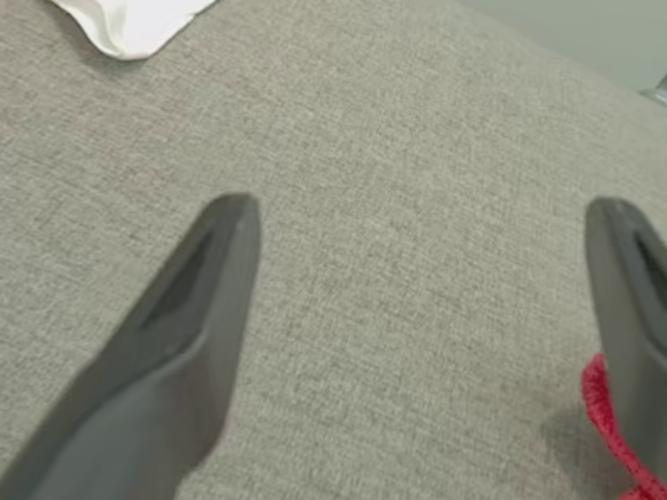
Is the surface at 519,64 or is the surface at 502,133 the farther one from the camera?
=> The surface at 519,64
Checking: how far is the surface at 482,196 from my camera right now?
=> 10.7 inches
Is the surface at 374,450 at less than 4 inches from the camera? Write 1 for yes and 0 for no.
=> 0
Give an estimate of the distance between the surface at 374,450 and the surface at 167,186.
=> 3.6 inches
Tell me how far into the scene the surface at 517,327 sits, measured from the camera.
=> 9.4 inches
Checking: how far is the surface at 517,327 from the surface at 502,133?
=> 3.7 inches
